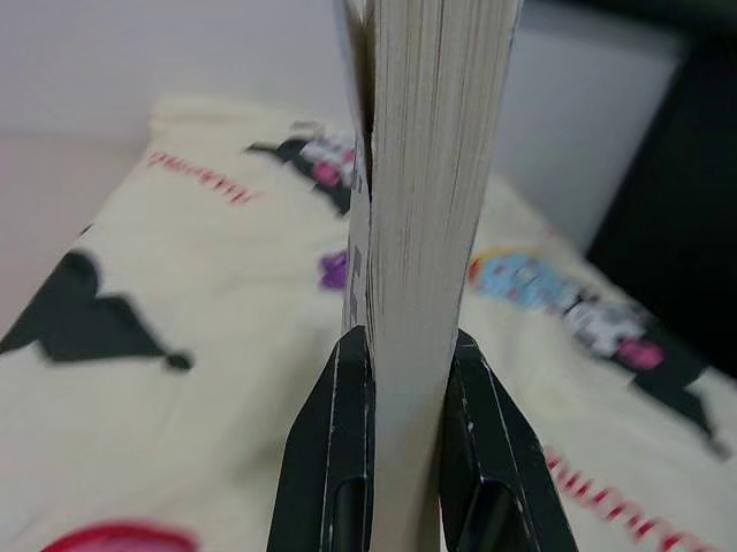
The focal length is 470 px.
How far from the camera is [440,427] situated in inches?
3.24

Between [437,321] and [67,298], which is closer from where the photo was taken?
[437,321]

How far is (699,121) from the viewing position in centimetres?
86.2

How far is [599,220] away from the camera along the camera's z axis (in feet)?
3.197

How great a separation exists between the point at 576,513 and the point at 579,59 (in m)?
0.786

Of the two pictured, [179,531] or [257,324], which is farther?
[257,324]

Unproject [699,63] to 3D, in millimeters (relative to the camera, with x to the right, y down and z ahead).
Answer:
(607, -384, 848)

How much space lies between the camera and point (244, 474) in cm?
27.0

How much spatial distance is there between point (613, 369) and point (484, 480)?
44.6cm

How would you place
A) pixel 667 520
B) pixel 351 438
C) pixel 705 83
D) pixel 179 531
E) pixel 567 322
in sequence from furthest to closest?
pixel 705 83 → pixel 567 322 → pixel 667 520 → pixel 179 531 → pixel 351 438

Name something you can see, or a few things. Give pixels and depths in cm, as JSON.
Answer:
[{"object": "book", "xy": [419, 219], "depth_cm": 7.5}]

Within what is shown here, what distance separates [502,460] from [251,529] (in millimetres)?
220

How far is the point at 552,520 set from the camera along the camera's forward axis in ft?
0.200

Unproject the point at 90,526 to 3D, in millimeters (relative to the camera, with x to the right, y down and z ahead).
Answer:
(-135, 123, 225)

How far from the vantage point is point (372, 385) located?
80 millimetres

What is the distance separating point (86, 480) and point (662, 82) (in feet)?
3.438

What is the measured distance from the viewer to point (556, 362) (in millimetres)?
410

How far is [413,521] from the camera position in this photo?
85 mm
